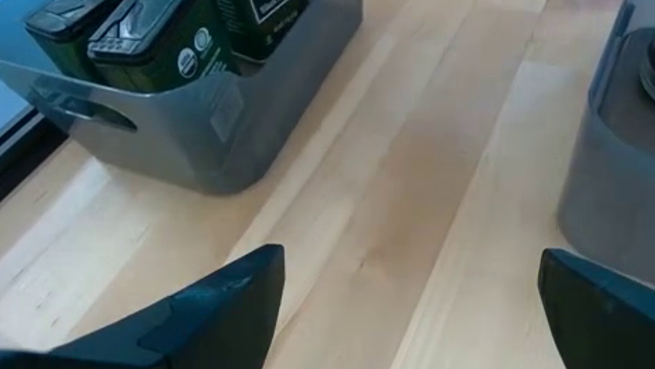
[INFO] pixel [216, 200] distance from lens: 25 cm.
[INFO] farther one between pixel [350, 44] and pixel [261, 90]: Pixel [350, 44].
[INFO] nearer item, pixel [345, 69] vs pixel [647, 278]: Pixel [647, 278].
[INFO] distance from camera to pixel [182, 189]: 26 cm.
